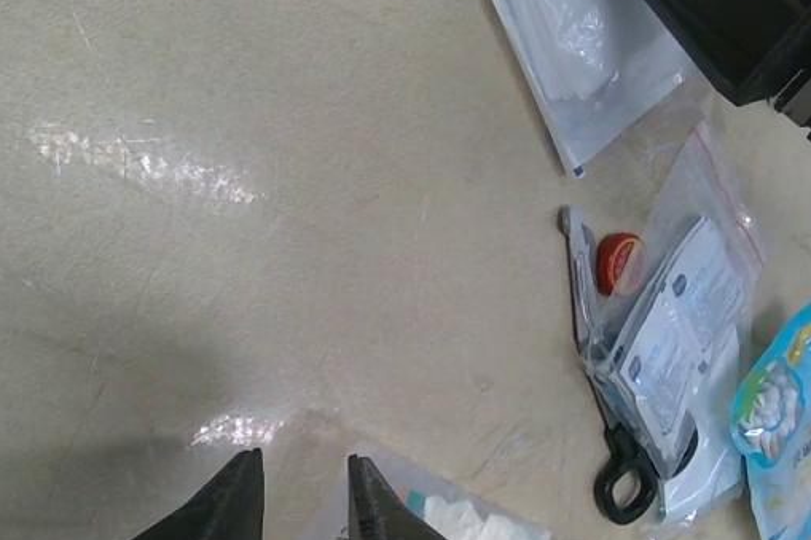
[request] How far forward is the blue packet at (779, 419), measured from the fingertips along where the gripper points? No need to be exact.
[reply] Approx. 4 inches
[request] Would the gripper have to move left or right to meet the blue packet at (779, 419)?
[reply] Right
